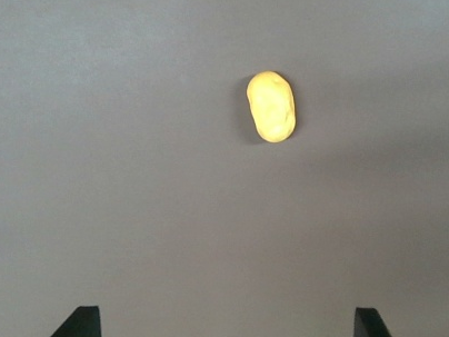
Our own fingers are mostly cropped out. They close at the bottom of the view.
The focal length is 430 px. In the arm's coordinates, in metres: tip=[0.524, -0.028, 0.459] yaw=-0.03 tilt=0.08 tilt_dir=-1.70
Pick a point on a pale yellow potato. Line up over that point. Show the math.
Pale yellow potato: at (269, 92)
Going straight down, the gripper lands at: (252, 164)
Error right in the picture ≈ 0.024 m
Error up in the picture ≈ 0.098 m
Picture right, in the arm's axes = (cos(yaw), sin(yaw)) = (cos(-0.03), sin(-0.03)) = (1.000, -0.030)
Picture up, in the arm's axes = (-sin(yaw), cos(yaw)) = (0.030, 1.000)
Move = error right × picture right + error up × picture up = 0.024 × (1.000, -0.030) + 0.098 × (0.030, 1.000) = (0.027, 0.097) m
Target = tip + move = (0.524, -0.028) + (0.027, 0.097) = (0.551, 0.069) m
Distance to move = √(0.027² + 0.097²) = 0.101 m
Lined up before the move (within 0.02 m)? 0.101 ≥ 0.02, so no
